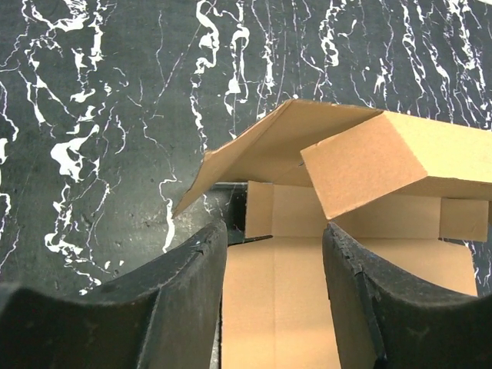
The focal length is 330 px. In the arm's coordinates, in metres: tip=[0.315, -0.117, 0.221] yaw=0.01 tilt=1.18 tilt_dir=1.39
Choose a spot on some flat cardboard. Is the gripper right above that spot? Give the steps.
Flat cardboard: pixel (274, 307)
Going straight down, the gripper lands at: (191, 253)
Offset right in the picture ≈ 0.089 m
Offset up in the picture ≈ -0.054 m
Picture right, in the arm's axes = (cos(yaw), sin(yaw)) = (cos(0.01), sin(0.01)) = (1.000, 0.010)
Picture up, in the arm's axes = (-sin(yaw), cos(yaw)) = (-0.010, 1.000)
Move = offset right × picture right + offset up × picture up = 0.089 × (1.000, 0.010) + (-0.054) × (-0.010, 1.000) = (0.090, -0.053) m
Target = tip + move = (0.315, -0.117) + (0.090, -0.053) = (0.405, -0.170) m
Distance to move = √(0.090² + (-0.053)²) = 0.104 m
Lined up (within 0.02 m)? 0.104 ≥ 0.02, so no
